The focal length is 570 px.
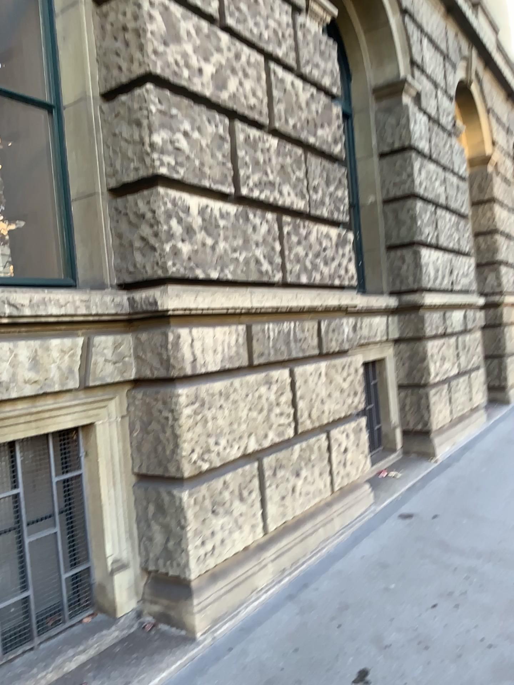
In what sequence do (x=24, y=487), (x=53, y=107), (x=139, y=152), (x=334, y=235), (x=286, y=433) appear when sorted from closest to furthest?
(x=24, y=487) → (x=139, y=152) → (x=53, y=107) → (x=286, y=433) → (x=334, y=235)

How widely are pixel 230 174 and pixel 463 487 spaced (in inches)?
128

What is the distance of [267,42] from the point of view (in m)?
3.73

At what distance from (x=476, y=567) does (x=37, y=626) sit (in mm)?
2457

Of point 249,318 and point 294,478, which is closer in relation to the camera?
point 249,318

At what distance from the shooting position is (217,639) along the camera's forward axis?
9.19ft

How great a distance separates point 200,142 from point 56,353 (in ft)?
4.63

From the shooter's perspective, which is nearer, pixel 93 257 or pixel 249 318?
pixel 93 257

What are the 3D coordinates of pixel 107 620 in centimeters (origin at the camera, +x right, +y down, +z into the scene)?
(-77, 148, 293)

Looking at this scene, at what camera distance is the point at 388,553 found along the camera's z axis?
3650mm

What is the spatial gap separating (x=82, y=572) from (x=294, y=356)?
1.80 metres

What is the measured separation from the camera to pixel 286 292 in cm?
372

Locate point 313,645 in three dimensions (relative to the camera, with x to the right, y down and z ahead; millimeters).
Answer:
(275, 1486, 2719)

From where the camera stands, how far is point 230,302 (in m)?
3.23

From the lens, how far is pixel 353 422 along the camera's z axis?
14.5ft

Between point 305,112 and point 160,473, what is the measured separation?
2759 mm

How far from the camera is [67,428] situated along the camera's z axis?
9.48ft

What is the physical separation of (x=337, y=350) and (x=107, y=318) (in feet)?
6.66

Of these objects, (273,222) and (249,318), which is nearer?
(249,318)

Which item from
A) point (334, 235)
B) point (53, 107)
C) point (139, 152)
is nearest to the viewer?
point (139, 152)

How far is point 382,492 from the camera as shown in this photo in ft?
15.7

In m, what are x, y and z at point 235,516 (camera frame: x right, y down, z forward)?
(-0.11, 1.01, 3.17)

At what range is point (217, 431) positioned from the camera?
3086 mm
